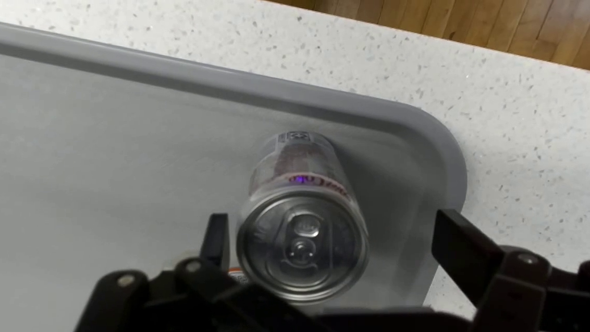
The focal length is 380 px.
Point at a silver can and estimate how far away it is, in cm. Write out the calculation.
Position in the image: (301, 249)
Endpoints: (241, 217), (362, 217)
Size in pixels = 362 − 241 = 121 px
True size ≈ 4.6 cm
Depth = focal length × true size / size in pixels = 380 × 4.6 / 121 = 14.4 cm
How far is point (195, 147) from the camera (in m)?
0.25
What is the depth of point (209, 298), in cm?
9.6
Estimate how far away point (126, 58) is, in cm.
23.1
